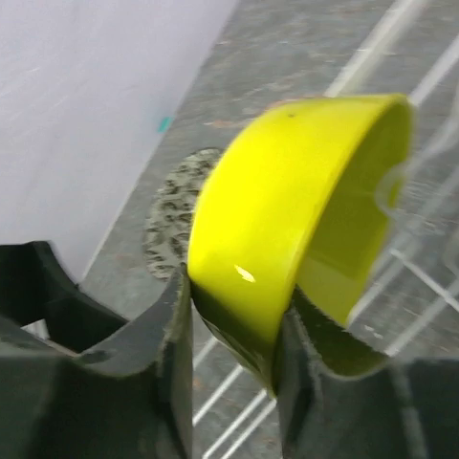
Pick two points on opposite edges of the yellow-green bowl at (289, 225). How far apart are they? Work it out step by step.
Actual span ≈ 8.4 cm
Opposite edges: (235, 353), (341, 97)
Span in pixels = √((341 − 235)² + (353 − 97)²) = 277 px
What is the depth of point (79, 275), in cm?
64.8
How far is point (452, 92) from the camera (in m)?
0.270
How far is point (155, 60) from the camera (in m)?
0.577
